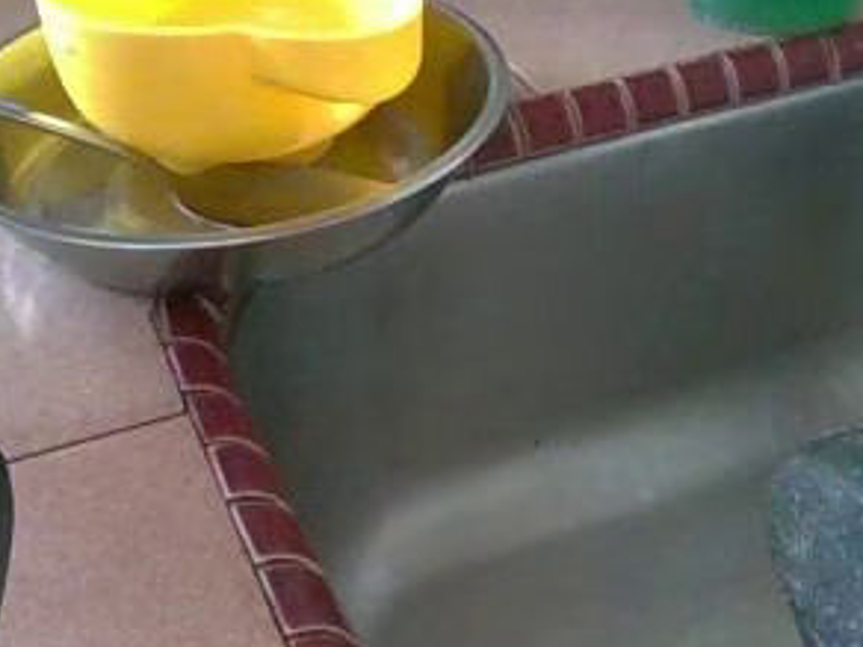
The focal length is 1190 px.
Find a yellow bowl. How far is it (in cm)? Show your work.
Location: (217, 31)
Opposite edges: (45, 33), (421, 33)
Apparent span = 421 - 45 = 376 px
True span ≈ 9.8 cm
Distance = focal length · true span / apparent span = 1190 · 9.8 / 376 = 31.0 cm
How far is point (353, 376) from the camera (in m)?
0.381
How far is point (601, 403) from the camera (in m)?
0.438
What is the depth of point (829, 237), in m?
0.424
